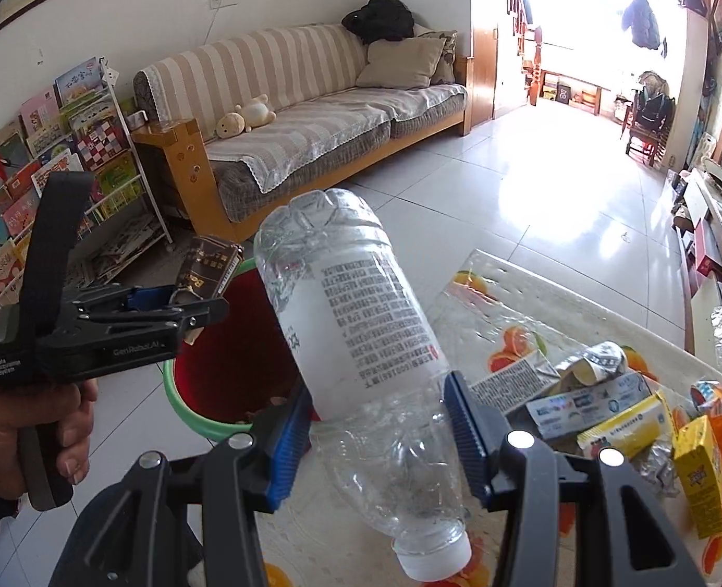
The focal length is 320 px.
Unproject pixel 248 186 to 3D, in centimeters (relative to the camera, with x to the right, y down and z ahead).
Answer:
(-34.6, -32.7, 90.5)

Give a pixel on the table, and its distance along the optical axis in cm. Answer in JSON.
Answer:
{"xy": [487, 305], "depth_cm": 35.7}

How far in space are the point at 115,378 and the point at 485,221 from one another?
4.967 ft

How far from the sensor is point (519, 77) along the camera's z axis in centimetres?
240.3

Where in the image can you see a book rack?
(44,143)

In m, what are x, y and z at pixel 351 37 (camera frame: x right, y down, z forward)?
(-0.085, -1.549, 1.483)

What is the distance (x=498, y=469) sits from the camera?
6.4 cm

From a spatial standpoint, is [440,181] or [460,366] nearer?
[460,366]

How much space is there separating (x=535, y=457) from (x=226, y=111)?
157.6 cm

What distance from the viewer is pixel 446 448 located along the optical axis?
97mm

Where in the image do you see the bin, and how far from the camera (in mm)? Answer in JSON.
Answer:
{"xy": [211, 425], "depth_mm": 240}

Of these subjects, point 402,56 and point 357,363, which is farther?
point 402,56

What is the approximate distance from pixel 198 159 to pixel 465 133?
1825 mm

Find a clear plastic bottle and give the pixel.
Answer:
(352,315)

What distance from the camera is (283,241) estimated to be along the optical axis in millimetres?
114

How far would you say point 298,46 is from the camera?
1285 mm

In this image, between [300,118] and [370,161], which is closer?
[300,118]

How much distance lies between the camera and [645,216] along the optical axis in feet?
4.029

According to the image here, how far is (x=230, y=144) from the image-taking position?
1.080 m

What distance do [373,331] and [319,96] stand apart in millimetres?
1841

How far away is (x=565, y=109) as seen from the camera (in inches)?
112.53
